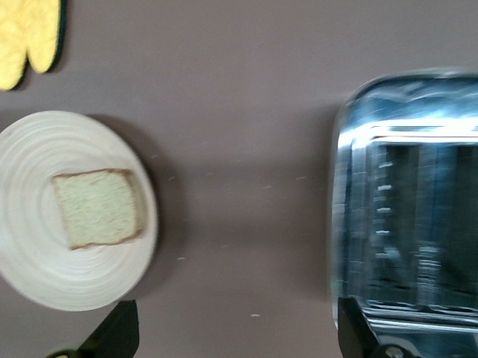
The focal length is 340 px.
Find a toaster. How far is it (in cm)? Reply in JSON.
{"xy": [433, 223], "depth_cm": 27.6}
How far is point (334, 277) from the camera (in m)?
0.30
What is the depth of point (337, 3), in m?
0.43
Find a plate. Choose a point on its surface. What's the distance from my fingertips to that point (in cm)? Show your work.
Where the fingertips would meet: at (238, 304), depth ≈ 16.4 cm
Plate: at (22, 189), depth ≈ 52.9 cm
Ahead = object depth − fingertip depth = 52.9 − 16.4 = 36.5 cm
Right of the fingertips ≈ -36.5 cm
Down from the fingertips ≈ -4.6 cm
Total distance = √(ahead² + right² + down²) = √(36.5² + (-36.5)² + (-4.6)²) = 51.8 cm
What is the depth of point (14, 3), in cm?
49.9
